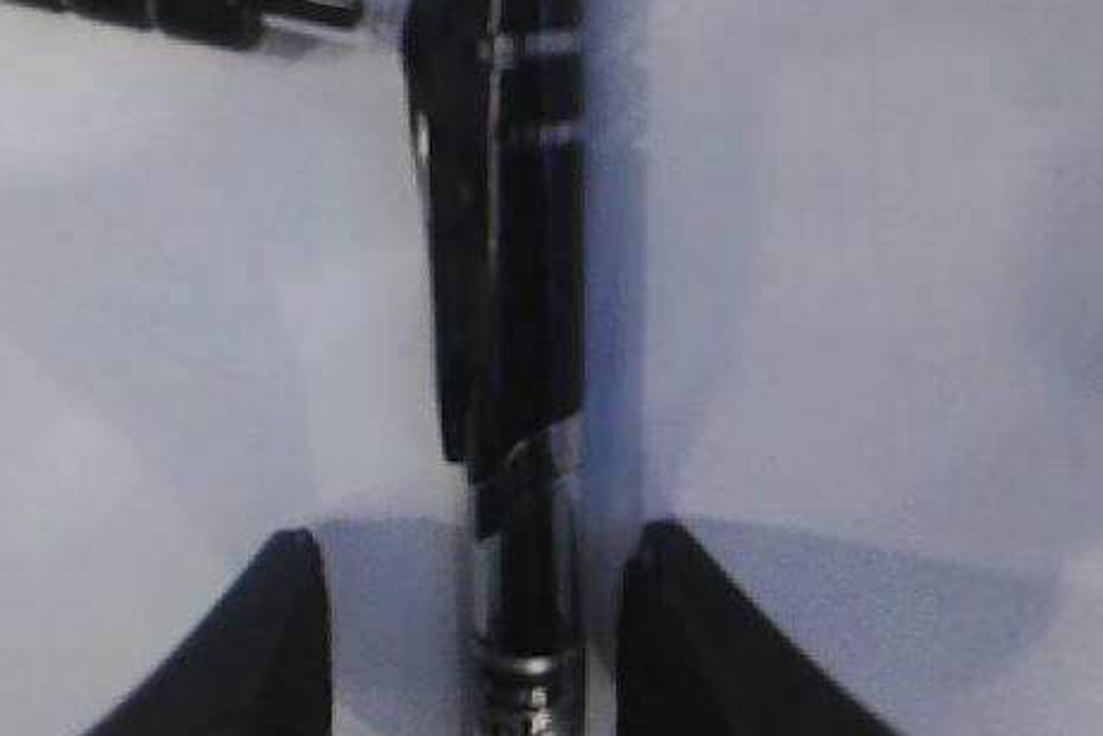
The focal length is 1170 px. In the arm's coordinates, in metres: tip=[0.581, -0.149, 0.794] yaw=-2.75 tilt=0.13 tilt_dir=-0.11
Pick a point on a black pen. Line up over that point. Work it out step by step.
Black pen: pixel (512, 507)
Going straight down, the gripper lands at: (469, 561)
Offset right in the image ≈ 0.005 m
Offset up in the image ≈ 0.009 m
Image right, in the arm's axes = (cos(yaw), sin(yaw)) = (cos(-2.75), sin(-2.75)) = (-0.924, -0.382)
Image up, in the arm's axes = (-sin(yaw), cos(yaw)) = (0.382, -0.924)
Move = offset right × image right + offset up × image up = 0.005 × (-0.924, -0.382) + 0.009 × (0.382, -0.924) = (-0.001, -0.010) m
Target = tip + move = (0.581, -0.149) + (-0.001, -0.010) = (0.580, -0.159) m
Length of the move = √((-0.001)² + (-0.010)²) = 0.010 m
Already lined up (within 0.02 m)? 0.010 < 0.02, so yes
